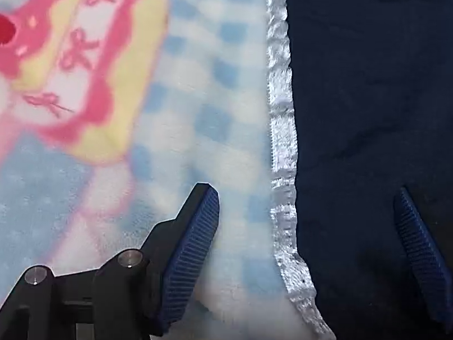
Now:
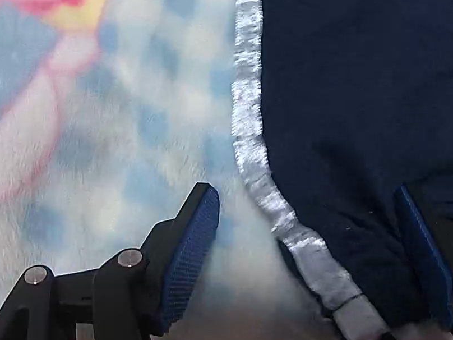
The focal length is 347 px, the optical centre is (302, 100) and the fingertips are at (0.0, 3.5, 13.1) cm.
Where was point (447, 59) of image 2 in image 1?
out of view
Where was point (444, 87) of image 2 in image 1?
out of view
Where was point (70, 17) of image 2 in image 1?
[98, 138]
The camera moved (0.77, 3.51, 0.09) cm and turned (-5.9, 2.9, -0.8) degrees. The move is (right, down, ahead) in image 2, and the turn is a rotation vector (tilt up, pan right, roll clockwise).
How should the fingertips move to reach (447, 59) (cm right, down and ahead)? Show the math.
Same point in image 1: out of view, so can't triangulate
Depth ≈ 16.4 cm
Right of the camera ≈ 7.3 cm
Down from the camera ≈ -2.1 cm
From the fingertips = (right, down, depth) - fingertips = (7.3, -2.1, 16.4) - (0.0, 3.5, 13.1) = (7.3, -5.6, 3.3) cm
Between the fingers? no
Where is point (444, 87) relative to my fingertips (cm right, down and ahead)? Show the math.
Same point in image 1: out of view, so can't triangulate
Depth ≈ 15.4 cm
Right of the camera ≈ 6.7 cm
Down from the camera ≈ -0.6 cm
From the fingertips = (right, down, depth) - fingertips = (6.7, -0.6, 15.4) - (0.0, 3.5, 13.1) = (6.7, -4.1, 2.3) cm
Between the fingers? no
